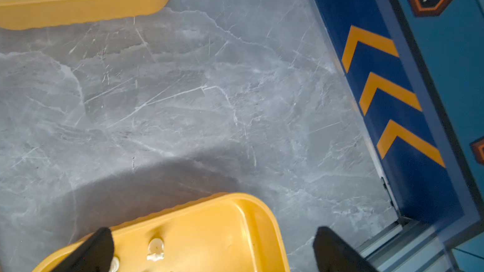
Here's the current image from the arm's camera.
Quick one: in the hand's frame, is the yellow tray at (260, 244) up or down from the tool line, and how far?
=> 16.1 cm down
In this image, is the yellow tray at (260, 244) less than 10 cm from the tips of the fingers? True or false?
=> false
